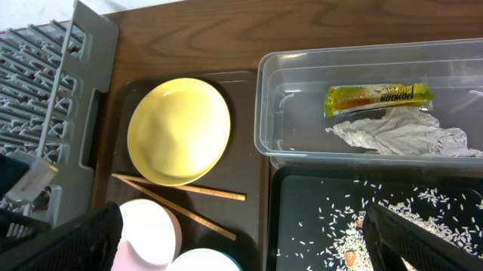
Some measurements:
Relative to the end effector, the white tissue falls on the right.
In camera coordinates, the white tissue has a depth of 32.3 cm.
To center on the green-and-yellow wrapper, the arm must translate right.
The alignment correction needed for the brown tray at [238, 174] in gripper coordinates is 0.2 cm to the left and 14.4 cm down.
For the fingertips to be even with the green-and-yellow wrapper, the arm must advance 26.3 cm.
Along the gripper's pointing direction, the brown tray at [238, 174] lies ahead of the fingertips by 25.0 cm.
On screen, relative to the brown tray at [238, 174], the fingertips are lower.
